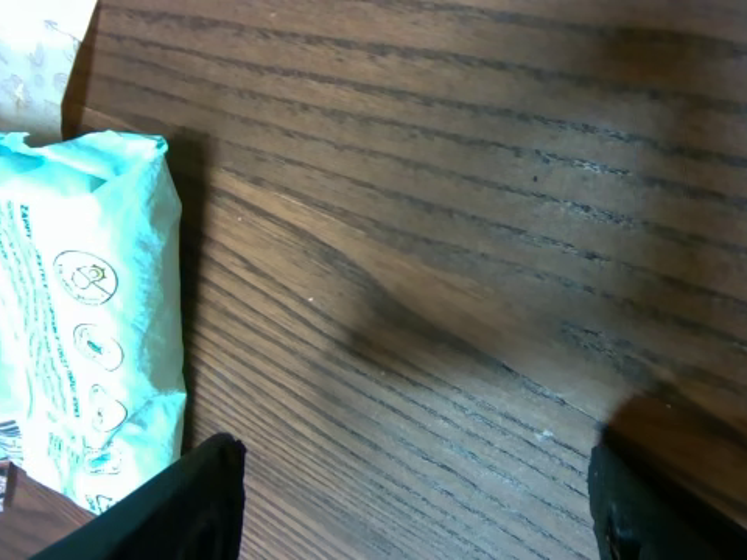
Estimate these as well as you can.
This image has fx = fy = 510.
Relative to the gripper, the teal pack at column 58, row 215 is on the left.
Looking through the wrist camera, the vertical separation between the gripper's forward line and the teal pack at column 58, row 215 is 41 millimetres up.
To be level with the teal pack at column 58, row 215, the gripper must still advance 25 millimetres.
